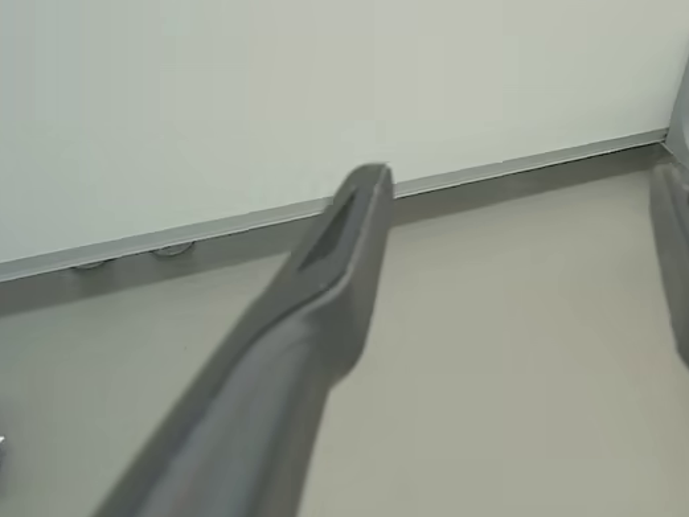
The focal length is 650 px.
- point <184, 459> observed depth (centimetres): 7.0
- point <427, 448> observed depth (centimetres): 55.1
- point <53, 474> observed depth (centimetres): 56.7
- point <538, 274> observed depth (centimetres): 66.9
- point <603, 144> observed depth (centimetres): 71.1
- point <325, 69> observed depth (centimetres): 55.6
